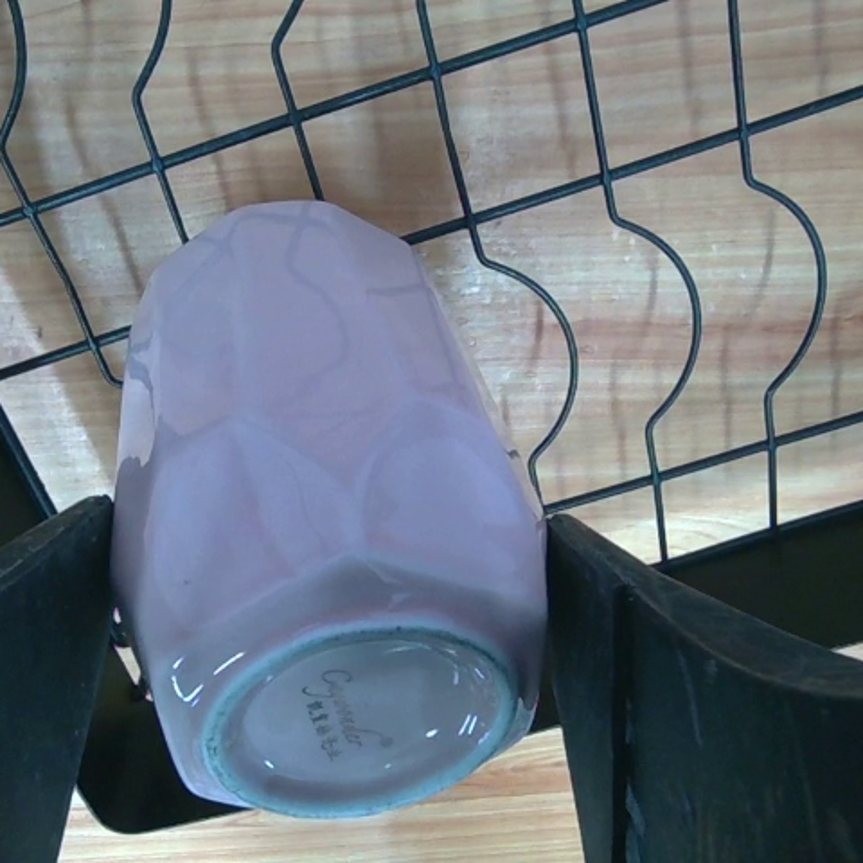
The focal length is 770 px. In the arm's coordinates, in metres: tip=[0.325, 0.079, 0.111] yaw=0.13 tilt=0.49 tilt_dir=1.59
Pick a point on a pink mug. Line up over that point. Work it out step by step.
Pink mug: pixel (324, 488)
Spot straight below the gripper: (327, 520)
Offset right in the picture ≈ 0.000 m
Offset up in the picture ≈ 0.024 m
Picture right, in the arm's axes = (cos(yaw), sin(yaw)) = (cos(0.13), sin(0.13)) = (0.992, 0.130)
Picture up, in the arm's axes = (-sin(yaw), cos(yaw)) = (-0.130, 0.992)
Move = offset right × picture right + offset up × picture up = 0.000 × (0.992, 0.130) + 0.024 × (-0.130, 0.992) = (-0.003, 0.024) m
Goal = tip + move = (0.325, 0.079) + (-0.003, 0.024) = (0.322, 0.103) m
Length of the move = √((-0.003)² + 0.024²) = 0.024 m
Lined up already (within 0.02 m)? 0.024 ≥ 0.02, so no
